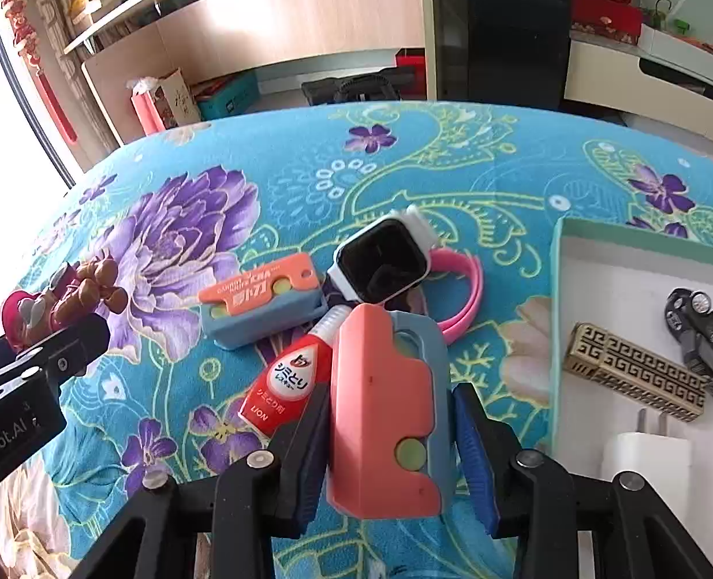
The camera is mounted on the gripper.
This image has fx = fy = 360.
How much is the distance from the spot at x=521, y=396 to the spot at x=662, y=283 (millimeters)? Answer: I'd say 121 mm.
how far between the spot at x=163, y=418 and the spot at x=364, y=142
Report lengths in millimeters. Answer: Close to 244 mm.
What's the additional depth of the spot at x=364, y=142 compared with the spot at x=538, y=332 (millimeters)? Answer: Just about 113 mm.
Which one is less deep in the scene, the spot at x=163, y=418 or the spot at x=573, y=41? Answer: The spot at x=163, y=418 is in front.
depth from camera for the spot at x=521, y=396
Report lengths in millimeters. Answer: The depth is 142 mm.
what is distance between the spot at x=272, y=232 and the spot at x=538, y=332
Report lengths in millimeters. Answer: Estimated: 174 mm.
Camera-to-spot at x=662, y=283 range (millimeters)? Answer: Estimated at 153 mm.
